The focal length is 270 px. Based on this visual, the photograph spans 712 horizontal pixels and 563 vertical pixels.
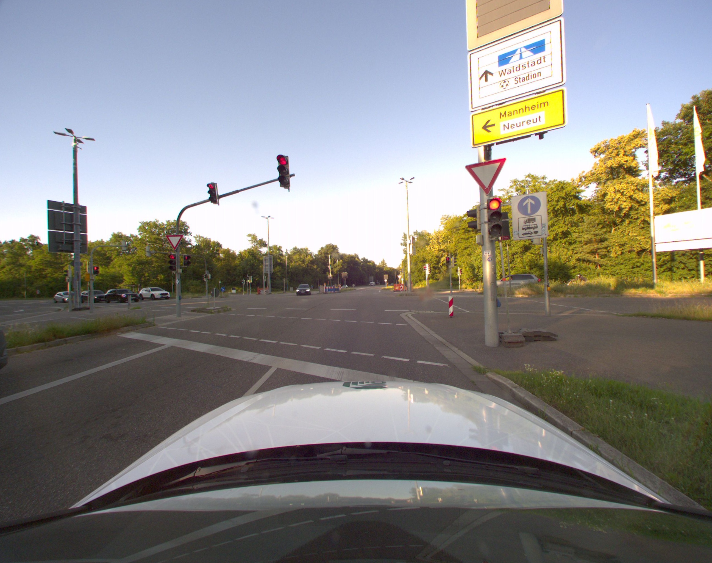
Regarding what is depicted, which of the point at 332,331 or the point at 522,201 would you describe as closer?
the point at 522,201

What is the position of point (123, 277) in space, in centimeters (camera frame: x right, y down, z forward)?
(-6467, -69, 7261)

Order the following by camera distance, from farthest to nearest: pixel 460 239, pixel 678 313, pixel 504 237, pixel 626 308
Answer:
pixel 460 239 > pixel 626 308 > pixel 678 313 > pixel 504 237

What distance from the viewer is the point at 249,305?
63.8 ft

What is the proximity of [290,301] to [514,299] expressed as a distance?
16.1 meters

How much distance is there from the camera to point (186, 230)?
231ft

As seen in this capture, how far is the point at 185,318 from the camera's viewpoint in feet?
41.5

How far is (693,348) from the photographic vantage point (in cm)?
487

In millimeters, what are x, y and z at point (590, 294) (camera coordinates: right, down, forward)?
(13544, 844, 15709)

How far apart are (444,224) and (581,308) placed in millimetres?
58703

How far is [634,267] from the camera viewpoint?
32116 mm

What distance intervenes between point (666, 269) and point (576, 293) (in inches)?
1029

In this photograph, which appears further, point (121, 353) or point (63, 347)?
point (63, 347)

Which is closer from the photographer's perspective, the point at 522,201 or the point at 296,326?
the point at 522,201

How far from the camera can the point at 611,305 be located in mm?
11815

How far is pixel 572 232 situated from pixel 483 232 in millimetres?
46710

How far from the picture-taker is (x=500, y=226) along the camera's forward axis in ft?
19.5

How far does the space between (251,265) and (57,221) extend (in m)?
44.5

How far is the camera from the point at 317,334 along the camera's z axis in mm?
7609

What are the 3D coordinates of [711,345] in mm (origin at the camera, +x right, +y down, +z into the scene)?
(6538, 1198, 4967)

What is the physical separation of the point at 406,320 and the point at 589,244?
39322mm

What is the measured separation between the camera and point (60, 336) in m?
7.34

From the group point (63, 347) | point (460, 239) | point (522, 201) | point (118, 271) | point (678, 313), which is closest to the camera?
point (522, 201)
